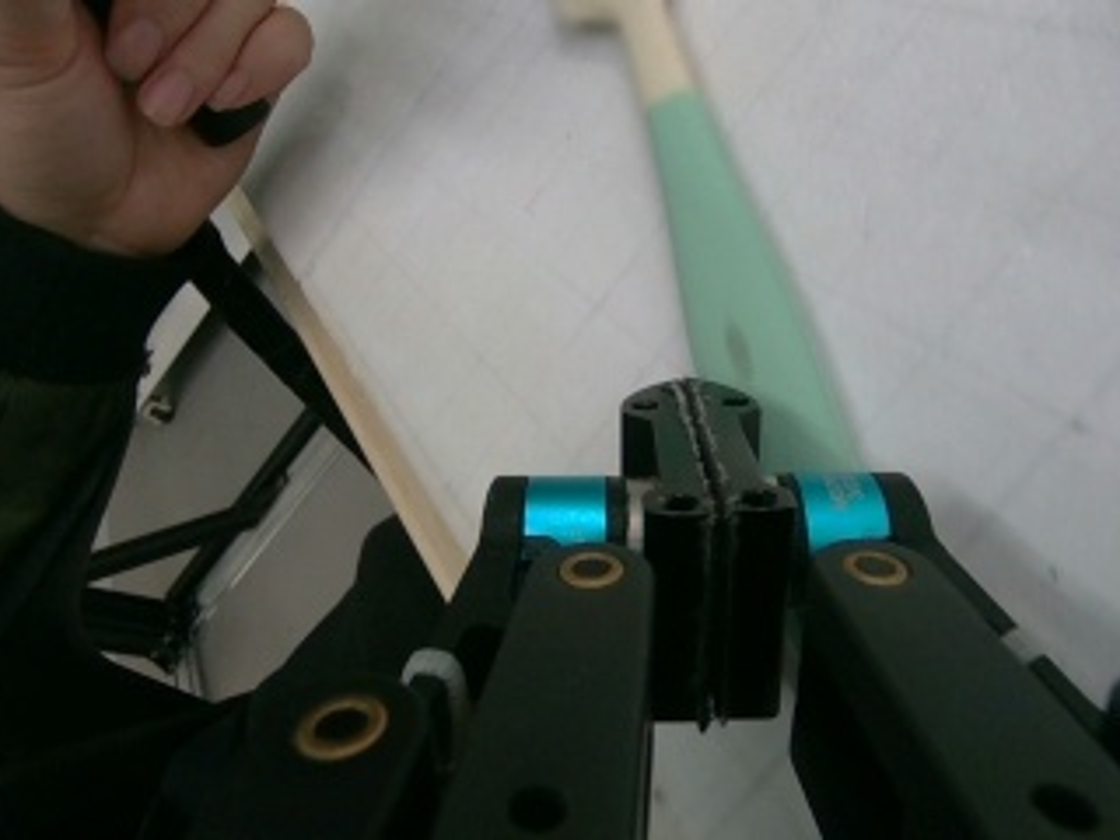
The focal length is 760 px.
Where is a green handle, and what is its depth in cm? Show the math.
Location: (750, 337)
Edge pixels: (682, 311), (784, 273)
Apparent size = √((784 - 682)² + (311 - 273)²) = 109 px
Actual size ≈ 1.8 cm
Distance from the camera = focal length × actual size / apparent size = 760 × 1.8 / 109 = 12.6 cm
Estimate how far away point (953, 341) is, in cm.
10.0
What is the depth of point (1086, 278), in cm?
9.3
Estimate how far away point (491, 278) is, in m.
0.172
